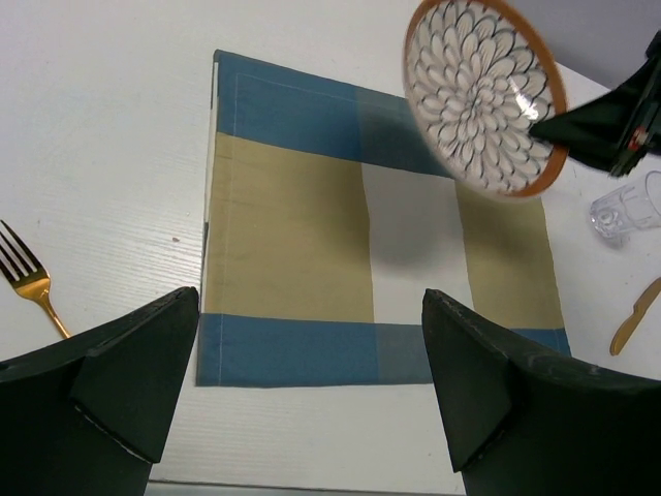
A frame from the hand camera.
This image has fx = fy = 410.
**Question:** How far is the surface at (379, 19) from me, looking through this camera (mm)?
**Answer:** That's 587 millimetres.

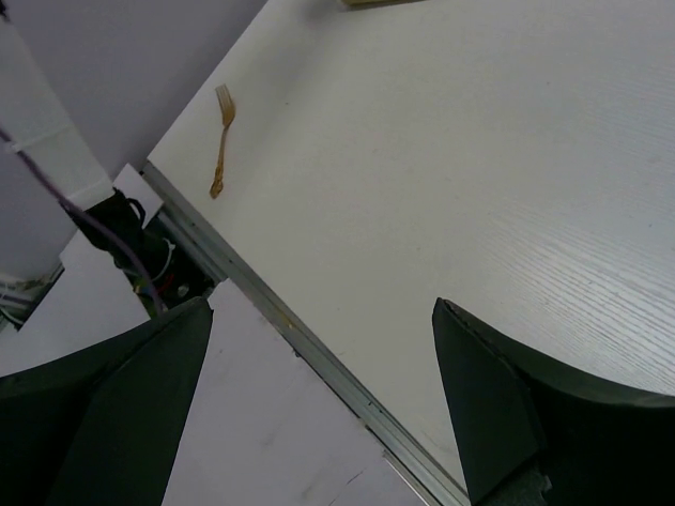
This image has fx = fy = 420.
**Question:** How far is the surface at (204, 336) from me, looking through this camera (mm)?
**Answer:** That's 142 millimetres.

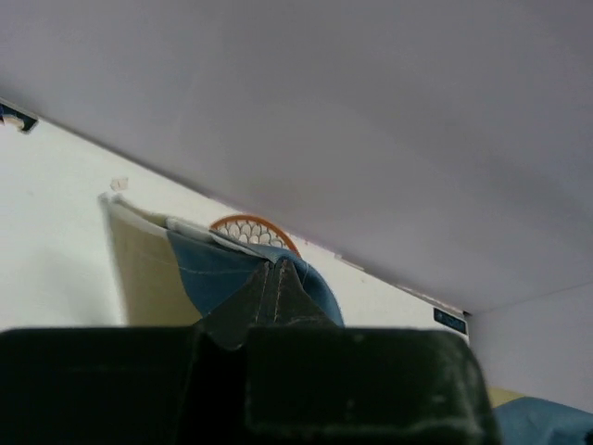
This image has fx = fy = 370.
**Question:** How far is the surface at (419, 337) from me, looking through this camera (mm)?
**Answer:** That's 34 millimetres.

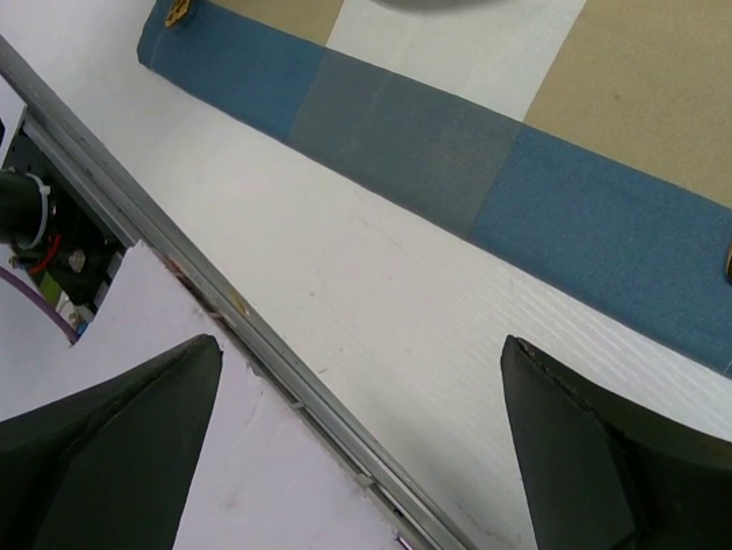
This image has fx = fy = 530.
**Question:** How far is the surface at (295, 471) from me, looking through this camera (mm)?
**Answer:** That's 317 millimetres.

